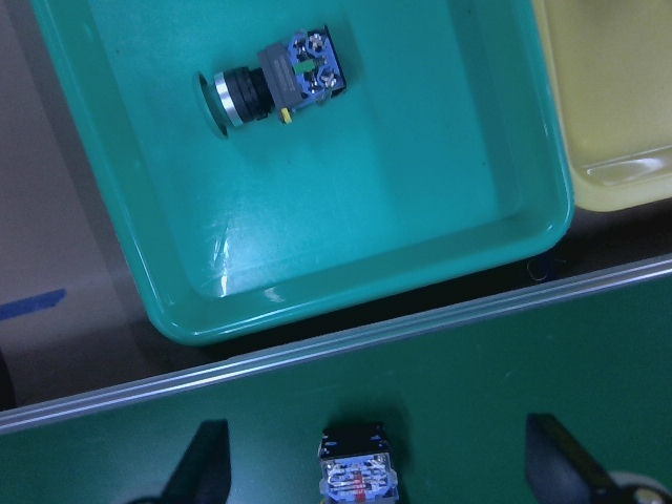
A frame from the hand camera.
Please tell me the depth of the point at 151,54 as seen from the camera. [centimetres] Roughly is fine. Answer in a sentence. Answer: The camera is separated from the point at 151,54 by 28 centimetres.
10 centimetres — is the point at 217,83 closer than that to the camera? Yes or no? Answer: No
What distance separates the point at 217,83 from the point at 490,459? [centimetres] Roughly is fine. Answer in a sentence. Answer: From the point at 217,83 to the point at 490,459 it is 24 centimetres.
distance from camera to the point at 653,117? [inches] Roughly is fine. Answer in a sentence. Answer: The point at 653,117 sits 11 inches from the camera.
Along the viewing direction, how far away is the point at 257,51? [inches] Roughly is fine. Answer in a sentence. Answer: The point at 257,51 is at a depth of 11 inches.
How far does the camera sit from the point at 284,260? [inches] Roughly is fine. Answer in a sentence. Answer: In this image, the depth of the point at 284,260 is roughly 12 inches.
